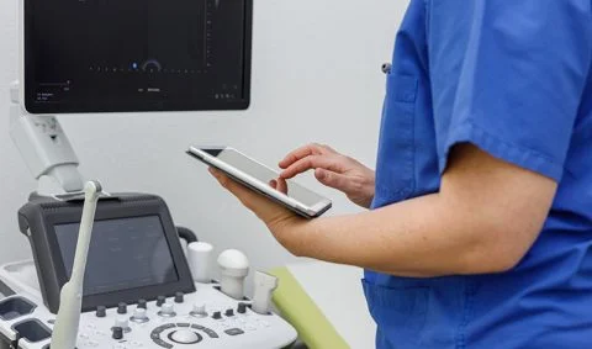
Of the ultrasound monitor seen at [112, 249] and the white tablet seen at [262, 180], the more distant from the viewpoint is the ultrasound monitor.
